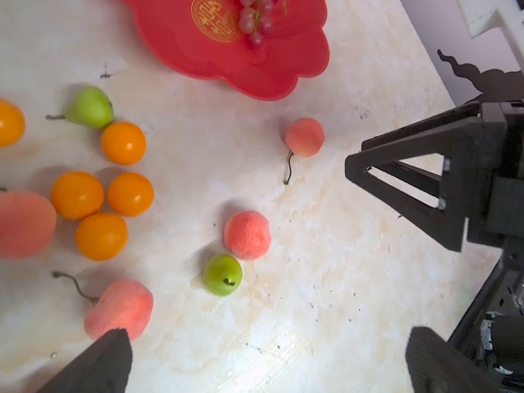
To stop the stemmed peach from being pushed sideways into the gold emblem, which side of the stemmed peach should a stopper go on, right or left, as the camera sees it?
right
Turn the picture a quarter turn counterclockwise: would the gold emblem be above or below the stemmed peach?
above
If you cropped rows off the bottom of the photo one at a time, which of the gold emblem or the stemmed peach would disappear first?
the stemmed peach
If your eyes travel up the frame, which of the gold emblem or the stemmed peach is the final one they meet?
the gold emblem
